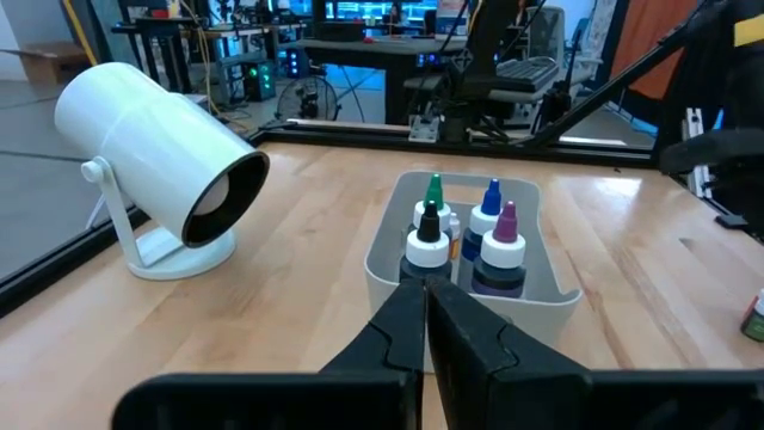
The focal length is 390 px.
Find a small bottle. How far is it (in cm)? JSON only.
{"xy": [499, 270], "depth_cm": 25.3}
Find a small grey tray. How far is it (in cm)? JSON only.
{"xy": [540, 311], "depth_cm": 23.4}
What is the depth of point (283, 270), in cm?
38.9
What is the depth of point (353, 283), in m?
0.371
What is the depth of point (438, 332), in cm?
9.1
